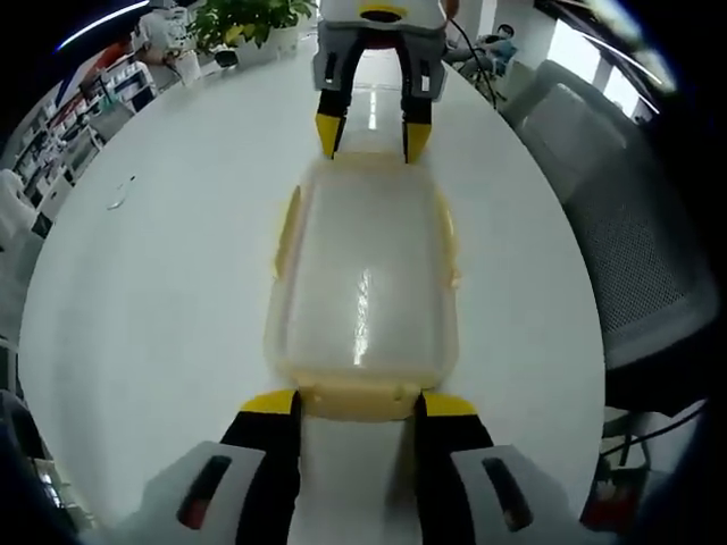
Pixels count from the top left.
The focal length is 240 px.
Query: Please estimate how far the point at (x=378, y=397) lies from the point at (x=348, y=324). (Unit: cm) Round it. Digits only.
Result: 5
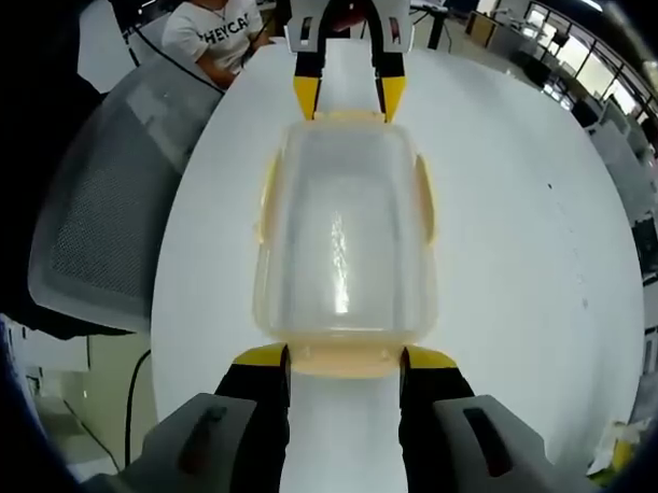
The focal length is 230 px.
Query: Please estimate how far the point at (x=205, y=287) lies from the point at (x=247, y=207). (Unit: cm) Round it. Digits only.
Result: 10
